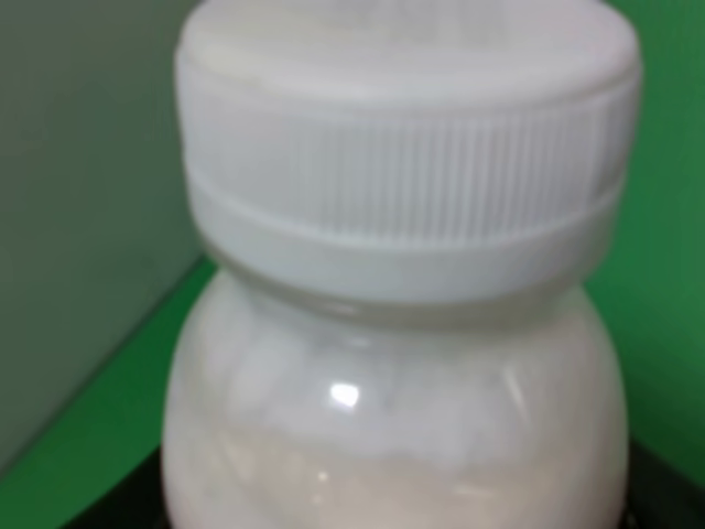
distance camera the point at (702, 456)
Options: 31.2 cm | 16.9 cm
16.9 cm
